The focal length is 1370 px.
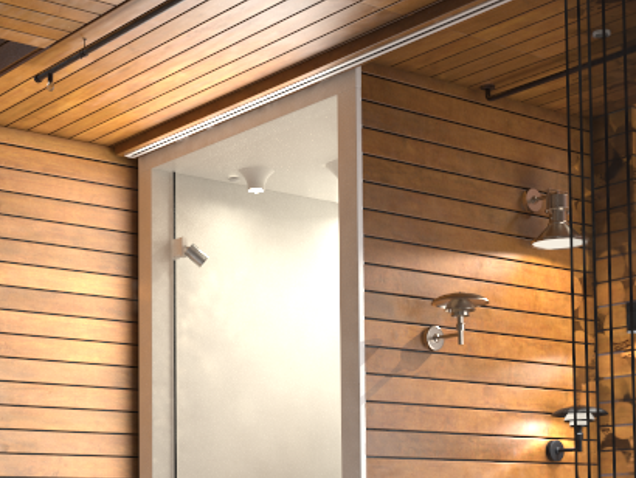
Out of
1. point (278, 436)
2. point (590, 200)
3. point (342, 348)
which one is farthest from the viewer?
point (278, 436)

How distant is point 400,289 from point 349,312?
31cm

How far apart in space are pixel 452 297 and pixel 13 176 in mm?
2744

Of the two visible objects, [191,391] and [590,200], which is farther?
[191,391]

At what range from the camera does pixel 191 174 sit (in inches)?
331

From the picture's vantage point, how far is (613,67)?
4284mm

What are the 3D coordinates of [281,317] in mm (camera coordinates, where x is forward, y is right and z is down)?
(8694, -230, 495)

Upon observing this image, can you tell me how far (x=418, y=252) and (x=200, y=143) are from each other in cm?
161

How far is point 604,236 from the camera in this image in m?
4.23

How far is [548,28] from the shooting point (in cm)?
653

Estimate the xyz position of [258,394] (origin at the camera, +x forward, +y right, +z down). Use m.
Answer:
(8.47, -0.37, 0.96)

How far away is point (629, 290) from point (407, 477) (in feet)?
8.88

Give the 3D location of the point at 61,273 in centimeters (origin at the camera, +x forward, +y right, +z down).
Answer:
(796, -148, 20)

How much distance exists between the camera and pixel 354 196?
22.2 ft

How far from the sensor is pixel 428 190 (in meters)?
7.05

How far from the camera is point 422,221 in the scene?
699 cm

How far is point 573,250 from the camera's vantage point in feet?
14.0

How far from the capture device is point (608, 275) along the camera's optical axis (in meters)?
4.14

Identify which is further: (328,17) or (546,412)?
(546,412)

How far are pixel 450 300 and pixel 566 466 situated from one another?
132cm

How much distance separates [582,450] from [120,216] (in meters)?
4.65

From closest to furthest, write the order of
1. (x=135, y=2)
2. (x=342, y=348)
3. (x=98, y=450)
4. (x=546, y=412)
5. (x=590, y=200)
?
(x=590, y=200) → (x=135, y=2) → (x=342, y=348) → (x=546, y=412) → (x=98, y=450)
